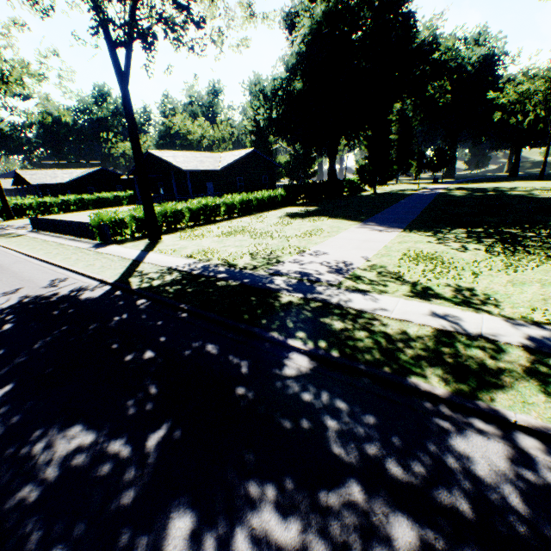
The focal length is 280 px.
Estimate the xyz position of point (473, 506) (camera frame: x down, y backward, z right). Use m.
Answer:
(2.43, -2.90, 2.08)

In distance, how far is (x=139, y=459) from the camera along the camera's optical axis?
11.8 ft

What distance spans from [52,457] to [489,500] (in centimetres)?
534

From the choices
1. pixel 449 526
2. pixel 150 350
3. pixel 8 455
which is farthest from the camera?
pixel 150 350

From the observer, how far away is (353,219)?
20453 mm

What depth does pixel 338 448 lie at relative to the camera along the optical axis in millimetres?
3604

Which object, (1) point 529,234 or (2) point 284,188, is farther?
(2) point 284,188

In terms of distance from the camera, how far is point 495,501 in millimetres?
2934

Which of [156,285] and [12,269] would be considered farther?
[12,269]

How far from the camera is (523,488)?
304cm

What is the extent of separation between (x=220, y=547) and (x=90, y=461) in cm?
211

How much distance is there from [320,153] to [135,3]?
34.2 metres

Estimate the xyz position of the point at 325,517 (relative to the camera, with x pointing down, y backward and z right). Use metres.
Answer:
(2.53, -2.88, 0.53)

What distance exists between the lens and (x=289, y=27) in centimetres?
3011

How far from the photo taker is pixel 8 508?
3143 millimetres

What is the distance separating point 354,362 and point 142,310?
604 centimetres

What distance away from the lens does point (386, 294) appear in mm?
7711

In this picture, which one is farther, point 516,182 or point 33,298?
point 516,182

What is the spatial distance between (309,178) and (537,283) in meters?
65.7

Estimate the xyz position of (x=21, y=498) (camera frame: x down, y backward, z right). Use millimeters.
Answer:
(2618, -3240, -2992)

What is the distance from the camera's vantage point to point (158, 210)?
65.0 feet

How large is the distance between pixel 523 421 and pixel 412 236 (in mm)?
12140

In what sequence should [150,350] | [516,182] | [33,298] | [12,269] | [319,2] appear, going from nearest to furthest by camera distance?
[150,350], [33,298], [12,269], [319,2], [516,182]
